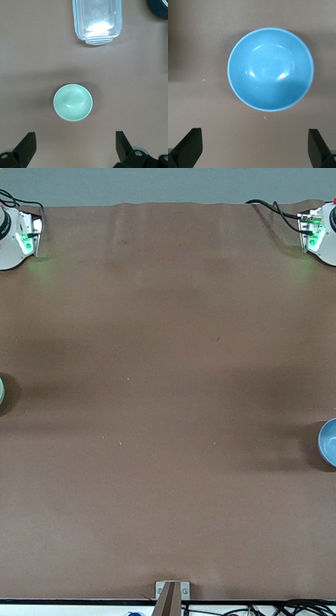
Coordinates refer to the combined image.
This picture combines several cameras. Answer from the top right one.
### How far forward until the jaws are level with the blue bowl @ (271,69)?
168 mm

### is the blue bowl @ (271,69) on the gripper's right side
yep

